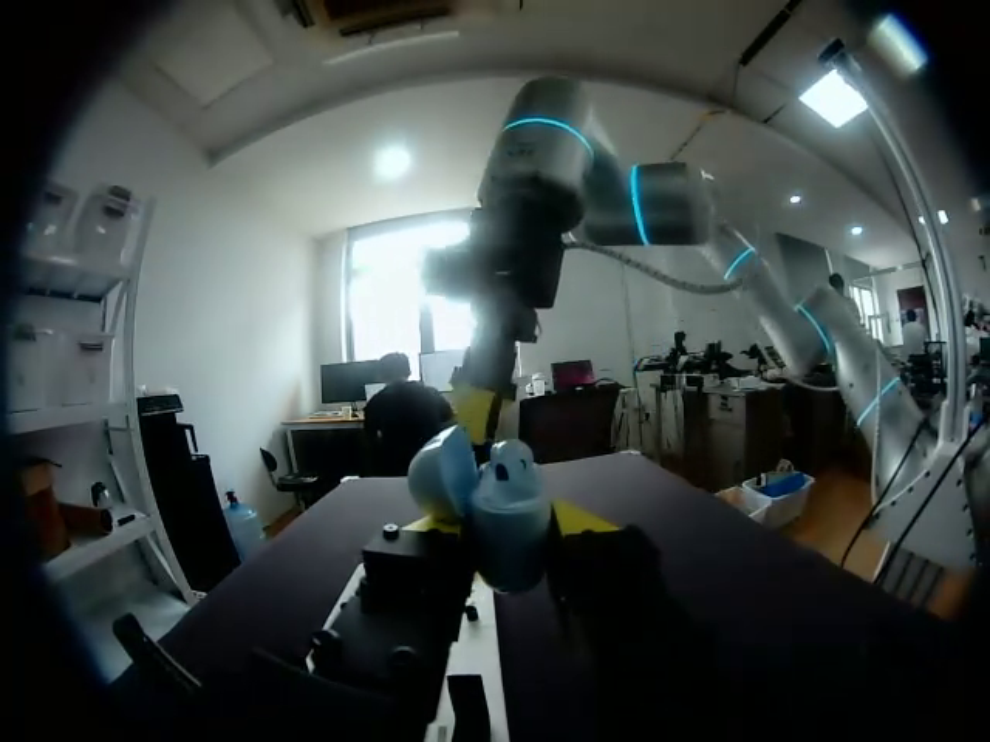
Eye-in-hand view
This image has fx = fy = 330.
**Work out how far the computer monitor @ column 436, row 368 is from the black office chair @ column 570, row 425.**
about 140.4cm

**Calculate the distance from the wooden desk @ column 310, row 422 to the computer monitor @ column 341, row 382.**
about 51.2cm

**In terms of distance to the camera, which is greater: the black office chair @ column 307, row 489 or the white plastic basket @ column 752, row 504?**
the black office chair

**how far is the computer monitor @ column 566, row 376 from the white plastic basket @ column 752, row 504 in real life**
about 167.3cm

